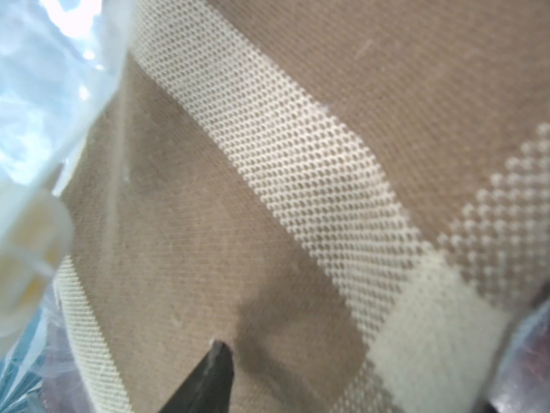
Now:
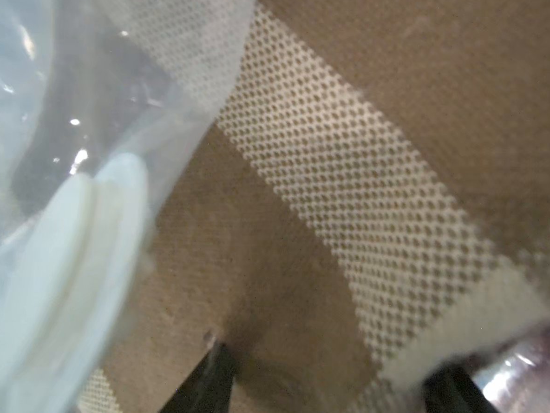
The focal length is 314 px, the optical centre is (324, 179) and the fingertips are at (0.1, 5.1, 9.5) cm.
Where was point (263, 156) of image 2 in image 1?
[253, 169]
